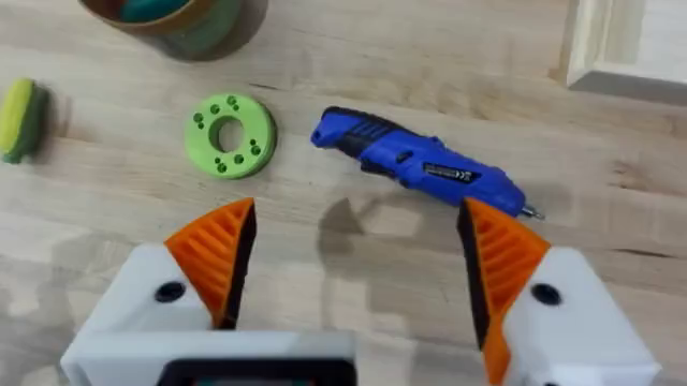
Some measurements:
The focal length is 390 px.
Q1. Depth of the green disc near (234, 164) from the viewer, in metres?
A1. 0.389 metres

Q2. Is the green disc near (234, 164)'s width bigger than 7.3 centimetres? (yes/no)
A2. yes

